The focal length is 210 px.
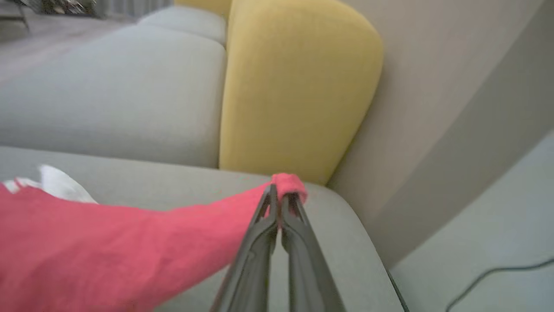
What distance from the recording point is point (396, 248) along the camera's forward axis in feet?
1.939

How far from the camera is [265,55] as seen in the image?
0.372 meters

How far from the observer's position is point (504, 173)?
1.436ft

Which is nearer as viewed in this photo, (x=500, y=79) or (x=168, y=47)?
(x=500, y=79)

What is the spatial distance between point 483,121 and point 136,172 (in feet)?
1.887

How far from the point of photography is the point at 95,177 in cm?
32.6

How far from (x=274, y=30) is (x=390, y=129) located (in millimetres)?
296

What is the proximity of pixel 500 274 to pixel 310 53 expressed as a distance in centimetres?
57.3

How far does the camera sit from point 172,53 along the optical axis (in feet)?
2.836

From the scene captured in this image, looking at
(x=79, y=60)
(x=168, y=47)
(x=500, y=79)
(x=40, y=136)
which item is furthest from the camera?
(x=168, y=47)

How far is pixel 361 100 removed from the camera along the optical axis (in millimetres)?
444

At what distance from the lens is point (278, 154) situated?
0.497 meters

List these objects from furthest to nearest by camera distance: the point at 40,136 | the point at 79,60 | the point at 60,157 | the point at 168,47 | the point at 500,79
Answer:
the point at 168,47, the point at 79,60, the point at 40,136, the point at 60,157, the point at 500,79

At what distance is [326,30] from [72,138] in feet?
1.844

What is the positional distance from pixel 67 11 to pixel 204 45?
2.363 metres

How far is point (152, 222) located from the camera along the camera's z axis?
171 mm

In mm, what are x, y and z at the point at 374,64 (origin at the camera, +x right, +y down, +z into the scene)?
(188, -211, 411)

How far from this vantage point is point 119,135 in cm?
47.2

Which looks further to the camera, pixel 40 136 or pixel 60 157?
pixel 40 136

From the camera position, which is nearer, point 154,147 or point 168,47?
point 154,147

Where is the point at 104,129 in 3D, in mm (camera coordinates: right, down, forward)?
(-386, -98, 465)

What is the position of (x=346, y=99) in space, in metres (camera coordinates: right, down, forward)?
(0.140, -0.150, 0.434)

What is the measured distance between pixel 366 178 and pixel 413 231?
7.85 inches
